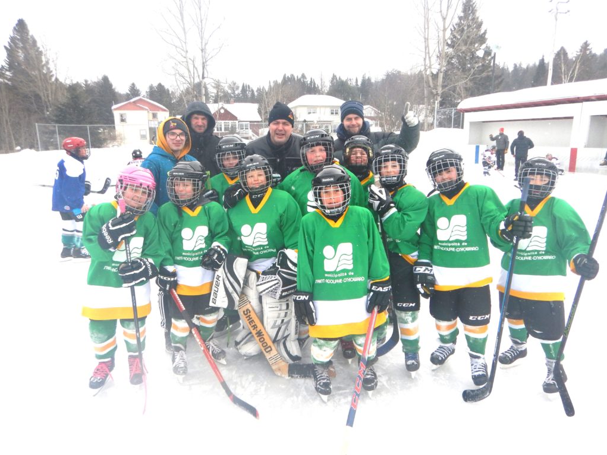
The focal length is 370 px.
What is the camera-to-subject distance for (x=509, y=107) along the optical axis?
55.7 feet

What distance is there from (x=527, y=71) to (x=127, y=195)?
221ft

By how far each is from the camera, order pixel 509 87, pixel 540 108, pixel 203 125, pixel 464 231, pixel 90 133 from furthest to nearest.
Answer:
pixel 509 87, pixel 90 133, pixel 540 108, pixel 203 125, pixel 464 231

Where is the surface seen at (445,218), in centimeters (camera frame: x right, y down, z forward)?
(102, -7, 263)

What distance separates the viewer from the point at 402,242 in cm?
281

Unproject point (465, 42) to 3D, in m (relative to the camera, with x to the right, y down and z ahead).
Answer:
(13.83, -15.84, 31.26)

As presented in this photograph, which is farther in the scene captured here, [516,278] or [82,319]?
[82,319]

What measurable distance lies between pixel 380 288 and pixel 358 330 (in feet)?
1.09

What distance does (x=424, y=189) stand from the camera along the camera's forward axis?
10584mm

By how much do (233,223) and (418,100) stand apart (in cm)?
2518

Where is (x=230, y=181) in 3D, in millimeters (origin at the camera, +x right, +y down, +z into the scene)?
(-640, -403, 3200)

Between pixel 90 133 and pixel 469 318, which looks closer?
pixel 469 318

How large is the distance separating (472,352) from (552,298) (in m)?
0.66

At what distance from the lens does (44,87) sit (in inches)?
1302

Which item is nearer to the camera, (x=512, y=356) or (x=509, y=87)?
(x=512, y=356)

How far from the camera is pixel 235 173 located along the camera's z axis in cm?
317

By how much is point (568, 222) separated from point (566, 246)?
0.16 m

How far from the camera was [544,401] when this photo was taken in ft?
8.10

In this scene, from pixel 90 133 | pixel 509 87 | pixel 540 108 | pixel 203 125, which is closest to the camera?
pixel 203 125

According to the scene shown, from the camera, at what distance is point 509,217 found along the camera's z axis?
2.42 metres

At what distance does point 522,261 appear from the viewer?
259 centimetres

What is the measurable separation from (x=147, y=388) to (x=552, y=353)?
2.88 metres

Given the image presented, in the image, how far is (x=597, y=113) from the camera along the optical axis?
13633 mm
